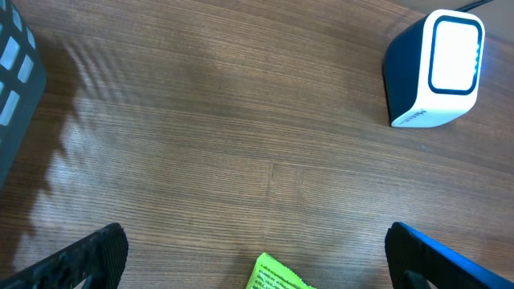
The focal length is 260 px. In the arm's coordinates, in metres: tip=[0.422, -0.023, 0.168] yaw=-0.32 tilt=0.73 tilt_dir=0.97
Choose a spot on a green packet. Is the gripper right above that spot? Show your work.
Green packet: pixel (274, 276)
Going straight down, the gripper lands at: (213, 219)
Error right in the picture ≈ 0.058 m
Error up in the picture ≈ -0.051 m
Picture right, in the arm's axes = (cos(yaw), sin(yaw)) = (cos(-0.32), sin(-0.32)) = (0.949, -0.315)
Picture up, in the arm's axes = (-sin(yaw), cos(yaw)) = (0.315, 0.949)
Move = error right * picture right + error up * picture up = 0.058 * (0.949, -0.315) + (-0.051) * (0.315, 0.949) = (0.039, -0.067) m
Goal = tip + move = (0.422, -0.023) + (0.039, -0.067) = (0.461, -0.090) m
Length of the move = sqrt(0.039^2 + (-0.067)^2) = 0.078 m
Lined up (within 0.02 m)? 0.078 >= 0.02, so no
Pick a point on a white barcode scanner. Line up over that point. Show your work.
White barcode scanner: pixel (432, 59)
Going straight down, the gripper lands at: (213, 219)
Error right in the picture ≈ 0.228 m
Error up in the picture ≈ 0.174 m
Picture right, in the arm's axes = (cos(yaw), sin(yaw)) = (cos(-0.32), sin(-0.32)) = (0.949, -0.315)
Picture up, in the arm's axes = (-sin(yaw), cos(yaw)) = (0.315, 0.949)
Move = error right * picture right + error up * picture up = 0.228 * (0.949, -0.315) + 0.174 * (0.315, 0.949) = (0.271, 0.093) m
Goal = tip + move = (0.422, -0.023) + (0.271, 0.093) = (0.693, 0.070) m
Length of the move = sqrt(0.271^2 + 0.093^2) = 0.287 m
Already lined up (within 0.02 m)? 0.287 >= 0.02, so no
